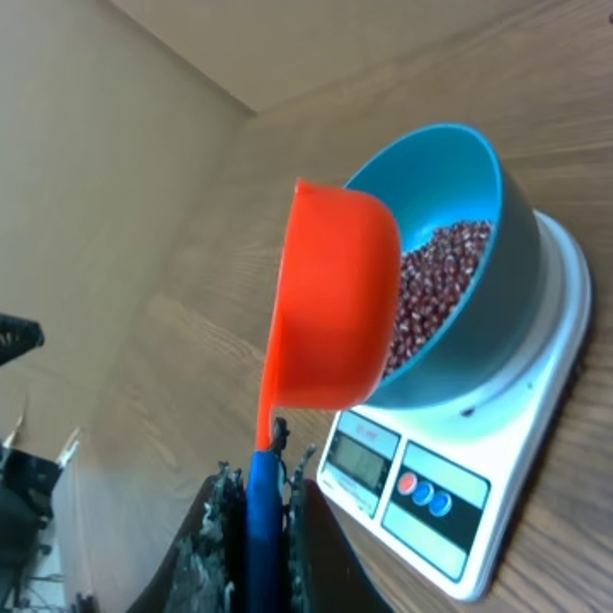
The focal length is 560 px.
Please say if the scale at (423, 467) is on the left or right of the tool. I'd say right.
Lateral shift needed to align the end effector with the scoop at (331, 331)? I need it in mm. Looks like 11 mm to the right.
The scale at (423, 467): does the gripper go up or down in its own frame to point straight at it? It's down.
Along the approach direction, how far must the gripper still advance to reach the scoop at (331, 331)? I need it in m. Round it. Roughly 0.04 m ahead of the tips.
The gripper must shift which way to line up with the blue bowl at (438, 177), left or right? Right, as far as I can tell.
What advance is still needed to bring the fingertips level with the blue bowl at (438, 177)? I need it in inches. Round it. 11 in ahead.
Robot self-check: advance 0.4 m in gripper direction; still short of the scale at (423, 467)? no
